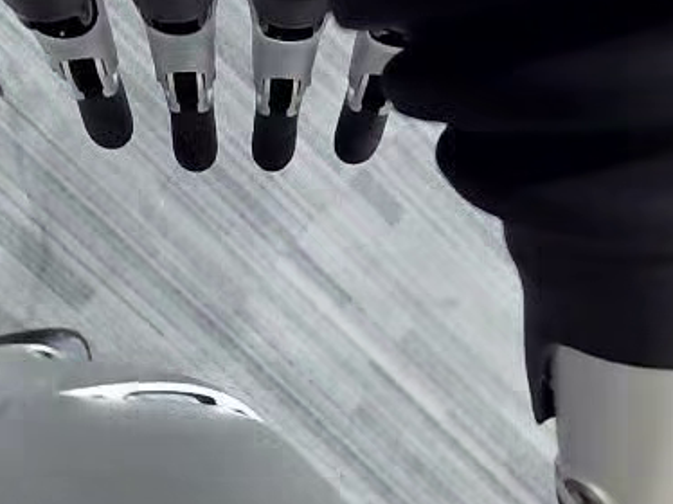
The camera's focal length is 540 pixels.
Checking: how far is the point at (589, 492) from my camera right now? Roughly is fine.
0.09 m

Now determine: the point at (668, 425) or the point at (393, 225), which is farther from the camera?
the point at (393, 225)

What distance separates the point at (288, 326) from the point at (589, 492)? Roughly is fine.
0.50 m

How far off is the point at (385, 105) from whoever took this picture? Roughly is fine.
0.16 m

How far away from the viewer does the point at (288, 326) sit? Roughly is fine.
0.58 m

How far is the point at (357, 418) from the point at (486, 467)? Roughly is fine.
0.17 m

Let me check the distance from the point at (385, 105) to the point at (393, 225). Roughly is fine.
0.47 m

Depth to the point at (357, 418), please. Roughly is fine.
0.60 m

